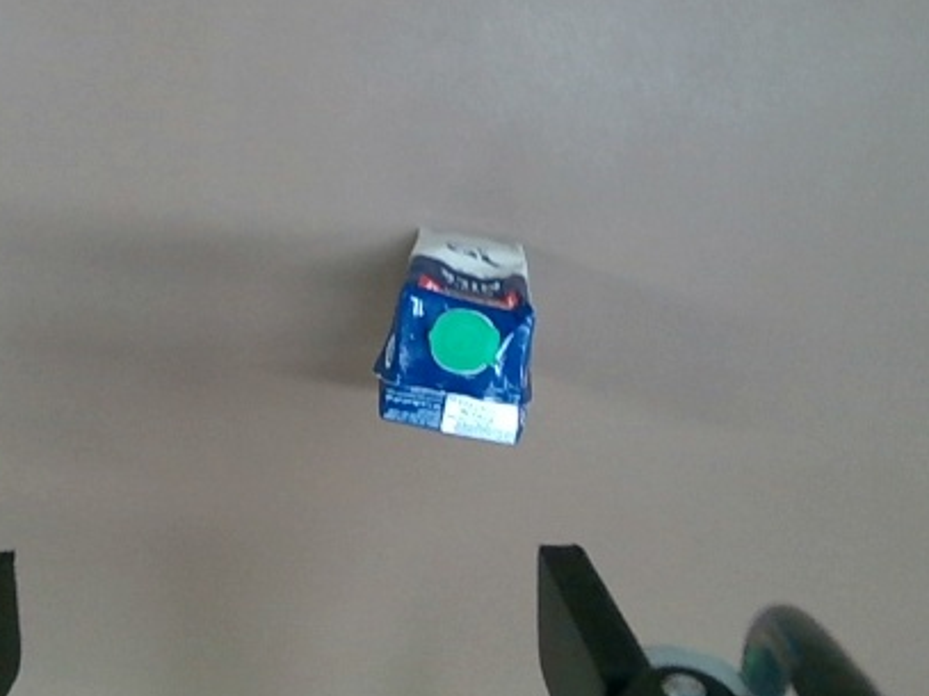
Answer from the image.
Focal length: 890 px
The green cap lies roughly 296 mm from the fingertips.
